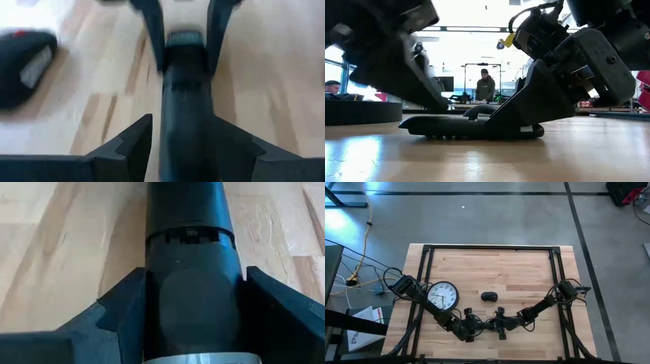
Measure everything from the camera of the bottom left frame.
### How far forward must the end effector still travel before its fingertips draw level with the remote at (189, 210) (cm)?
Something like 1.7 centimeters.

